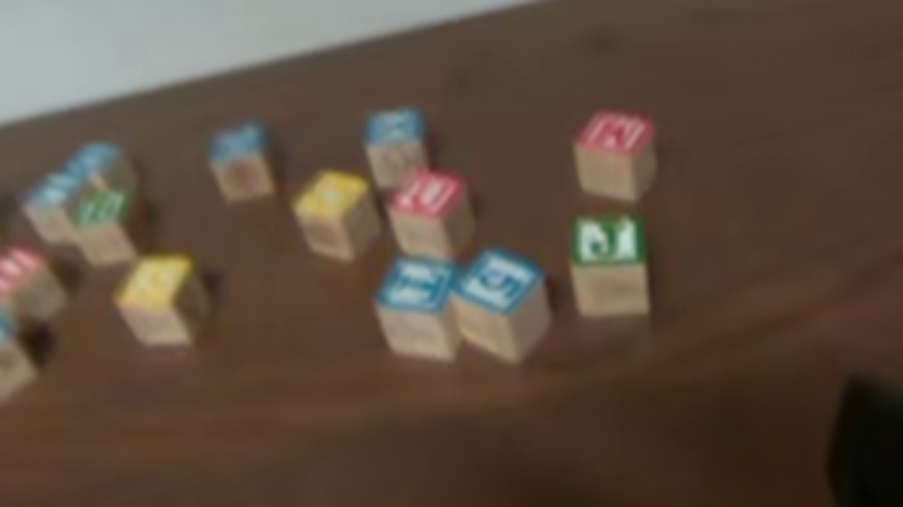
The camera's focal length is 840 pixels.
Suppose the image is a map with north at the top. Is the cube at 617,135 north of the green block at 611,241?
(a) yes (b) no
a
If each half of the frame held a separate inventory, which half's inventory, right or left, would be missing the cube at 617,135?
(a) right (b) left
b
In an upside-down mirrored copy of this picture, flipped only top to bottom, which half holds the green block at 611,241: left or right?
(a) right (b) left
a
